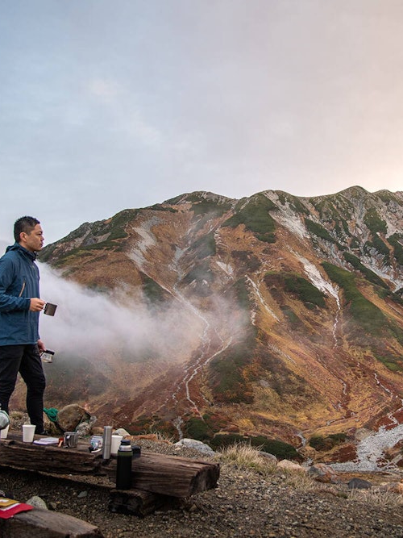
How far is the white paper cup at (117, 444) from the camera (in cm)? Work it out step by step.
Endpoints: (119, 434), (111, 454)
Physical size ~ 31.7 cm
Size in the image = sqrt((119 - 111)**2 + (454 - 434)**2) = 22 px
Focal length ~ 400 px
Depth = focal length * physical size / size in the image = 400 * 31.7 / 22 = 576.4 cm
